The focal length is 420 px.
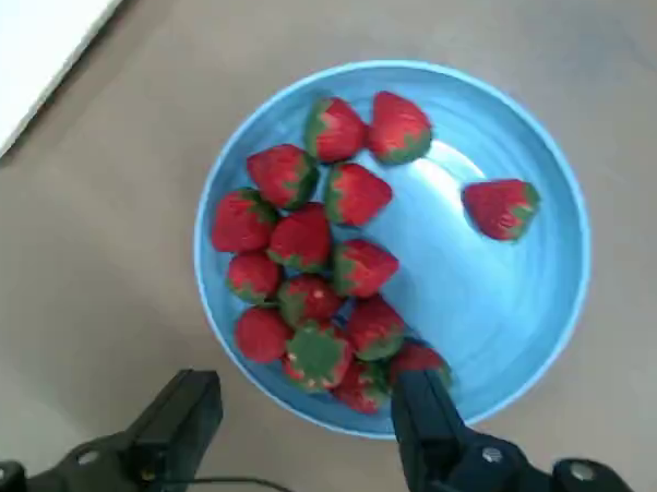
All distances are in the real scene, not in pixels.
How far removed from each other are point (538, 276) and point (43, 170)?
0.950 ft

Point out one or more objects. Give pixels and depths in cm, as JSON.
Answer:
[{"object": "blue bowl", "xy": [476, 308], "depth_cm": 23.1}]

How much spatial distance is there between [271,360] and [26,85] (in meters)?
0.205

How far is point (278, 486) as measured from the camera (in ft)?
0.925

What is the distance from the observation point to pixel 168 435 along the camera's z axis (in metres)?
0.099

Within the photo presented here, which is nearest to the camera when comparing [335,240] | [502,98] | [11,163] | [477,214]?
[502,98]

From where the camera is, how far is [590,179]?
0.698ft

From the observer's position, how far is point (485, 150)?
210 mm

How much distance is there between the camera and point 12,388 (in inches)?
11.60

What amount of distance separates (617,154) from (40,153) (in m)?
0.319

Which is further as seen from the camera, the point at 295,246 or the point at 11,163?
the point at 11,163

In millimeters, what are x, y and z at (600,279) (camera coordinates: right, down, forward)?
(147, 18, 223)

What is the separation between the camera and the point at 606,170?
8.31 inches

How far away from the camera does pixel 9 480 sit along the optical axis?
0.270ft

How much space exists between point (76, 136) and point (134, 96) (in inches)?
1.74

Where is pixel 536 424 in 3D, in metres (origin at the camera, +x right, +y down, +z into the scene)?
(0.124, 0.107, 0.247)

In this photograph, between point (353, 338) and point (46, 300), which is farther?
point (46, 300)

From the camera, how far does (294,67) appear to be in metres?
0.221
